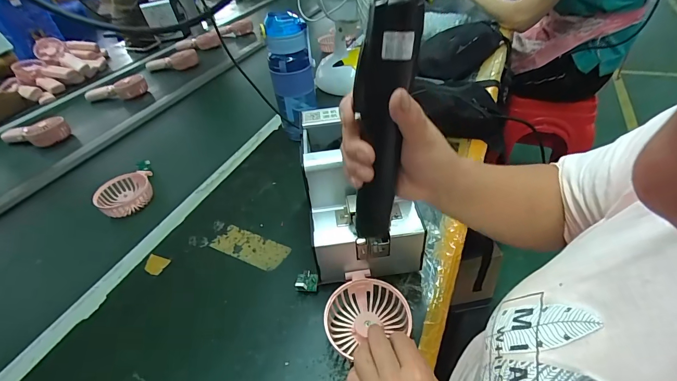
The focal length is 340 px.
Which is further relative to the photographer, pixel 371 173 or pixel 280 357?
pixel 280 357

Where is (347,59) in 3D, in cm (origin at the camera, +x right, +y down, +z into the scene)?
(1.9, -28.9, 74.3)

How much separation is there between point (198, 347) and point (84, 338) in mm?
139

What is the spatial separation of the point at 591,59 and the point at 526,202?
979 mm

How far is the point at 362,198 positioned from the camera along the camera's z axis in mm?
291

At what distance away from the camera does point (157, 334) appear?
38.6cm

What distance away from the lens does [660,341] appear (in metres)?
0.186

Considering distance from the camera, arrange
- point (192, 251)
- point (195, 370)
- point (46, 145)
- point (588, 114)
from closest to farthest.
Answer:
point (195, 370) → point (192, 251) → point (46, 145) → point (588, 114)

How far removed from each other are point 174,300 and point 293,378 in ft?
0.595

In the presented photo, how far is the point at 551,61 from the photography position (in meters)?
1.049

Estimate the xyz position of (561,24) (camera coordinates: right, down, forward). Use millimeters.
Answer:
(701, -522, 1063)

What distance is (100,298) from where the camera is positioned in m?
0.428

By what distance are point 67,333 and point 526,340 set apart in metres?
0.481

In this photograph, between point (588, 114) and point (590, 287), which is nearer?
point (590, 287)

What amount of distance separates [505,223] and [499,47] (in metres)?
0.716

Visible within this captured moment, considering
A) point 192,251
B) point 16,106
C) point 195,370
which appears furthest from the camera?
point 16,106

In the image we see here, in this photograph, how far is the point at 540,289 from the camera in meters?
0.265

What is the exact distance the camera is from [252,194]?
0.542 metres

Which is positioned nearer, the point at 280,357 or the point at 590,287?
the point at 590,287

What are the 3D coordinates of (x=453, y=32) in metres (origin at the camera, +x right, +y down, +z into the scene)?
(0.279, -0.383, 0.816)

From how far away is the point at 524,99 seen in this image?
1150 mm

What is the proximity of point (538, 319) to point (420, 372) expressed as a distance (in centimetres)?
10.1

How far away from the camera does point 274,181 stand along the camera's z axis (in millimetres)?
561
